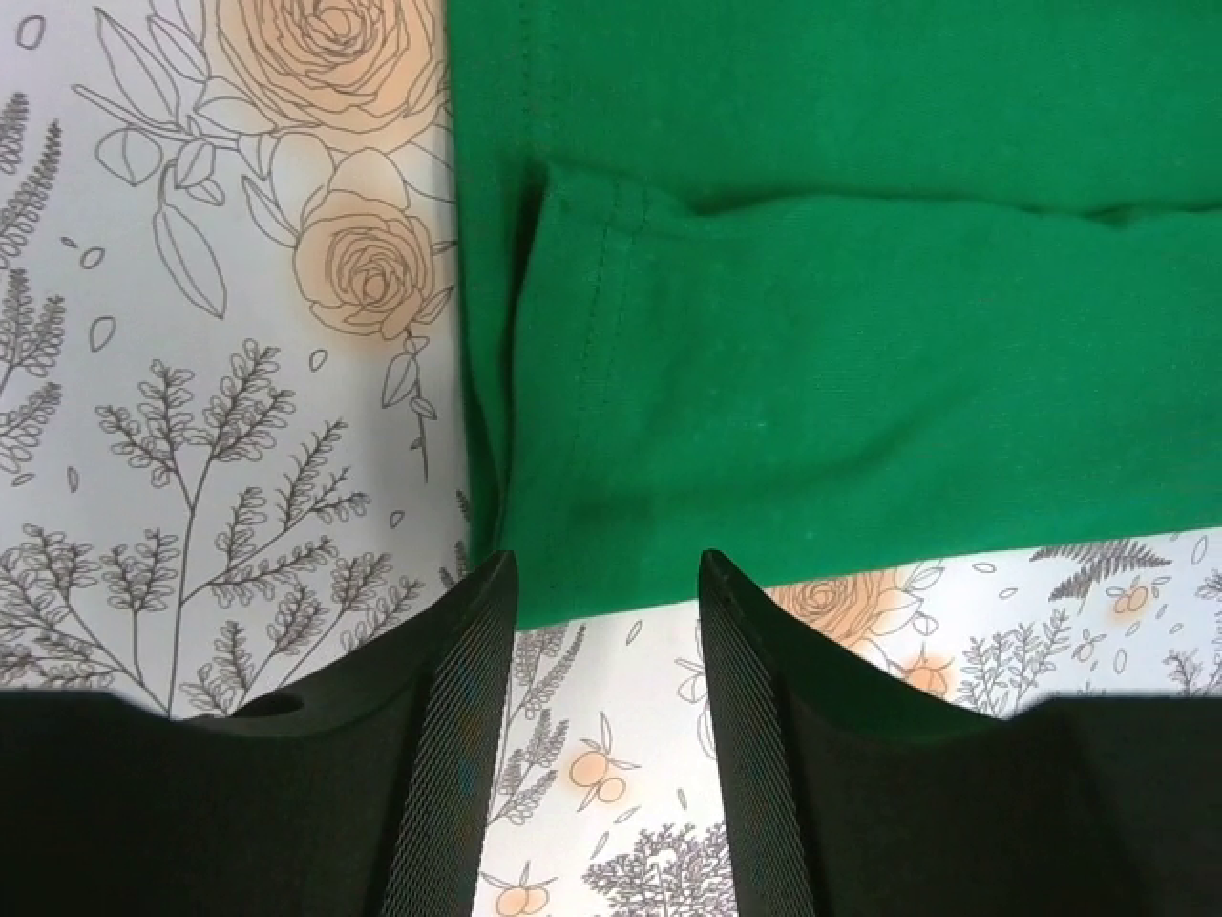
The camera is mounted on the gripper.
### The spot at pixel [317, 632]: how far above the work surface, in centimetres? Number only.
0.0

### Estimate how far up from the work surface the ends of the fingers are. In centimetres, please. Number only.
2.8

